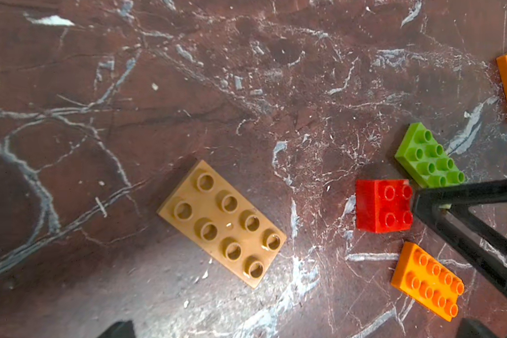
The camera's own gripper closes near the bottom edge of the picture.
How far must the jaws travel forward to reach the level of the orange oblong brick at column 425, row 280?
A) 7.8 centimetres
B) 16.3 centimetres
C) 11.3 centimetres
C)
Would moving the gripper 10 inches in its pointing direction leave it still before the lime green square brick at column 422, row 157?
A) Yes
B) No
B)
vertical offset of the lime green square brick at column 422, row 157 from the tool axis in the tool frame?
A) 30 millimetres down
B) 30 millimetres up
A)
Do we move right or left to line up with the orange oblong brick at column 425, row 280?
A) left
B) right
B)
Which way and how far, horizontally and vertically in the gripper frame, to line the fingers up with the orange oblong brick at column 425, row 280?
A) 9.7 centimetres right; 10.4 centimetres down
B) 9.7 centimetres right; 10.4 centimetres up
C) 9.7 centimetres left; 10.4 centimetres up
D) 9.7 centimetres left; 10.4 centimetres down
A)
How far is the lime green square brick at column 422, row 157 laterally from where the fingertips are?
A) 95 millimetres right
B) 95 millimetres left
A)
